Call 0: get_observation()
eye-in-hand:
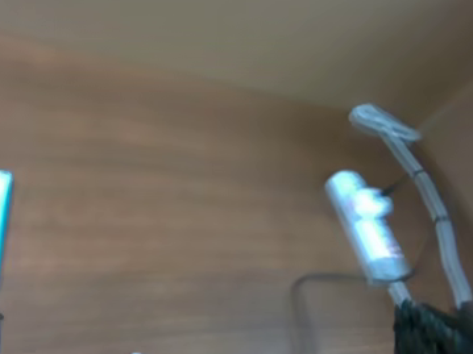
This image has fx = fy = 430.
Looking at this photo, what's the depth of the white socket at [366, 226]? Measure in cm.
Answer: 74.1 cm
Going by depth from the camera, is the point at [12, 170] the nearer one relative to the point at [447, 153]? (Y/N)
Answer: Y
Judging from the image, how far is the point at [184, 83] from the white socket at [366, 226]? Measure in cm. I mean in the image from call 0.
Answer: 40.4 cm
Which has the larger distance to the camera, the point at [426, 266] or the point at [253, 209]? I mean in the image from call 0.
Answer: The point at [426, 266]
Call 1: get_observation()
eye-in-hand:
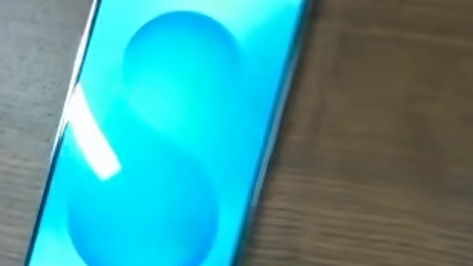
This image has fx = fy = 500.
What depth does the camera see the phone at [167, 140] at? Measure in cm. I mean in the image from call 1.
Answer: 16.8 cm
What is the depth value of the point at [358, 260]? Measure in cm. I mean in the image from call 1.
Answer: 17.2 cm
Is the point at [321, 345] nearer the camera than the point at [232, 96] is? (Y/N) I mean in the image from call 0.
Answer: Y
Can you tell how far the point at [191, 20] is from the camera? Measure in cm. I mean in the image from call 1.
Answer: 16.8 cm
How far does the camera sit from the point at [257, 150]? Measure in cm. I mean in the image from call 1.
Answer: 16.6 cm
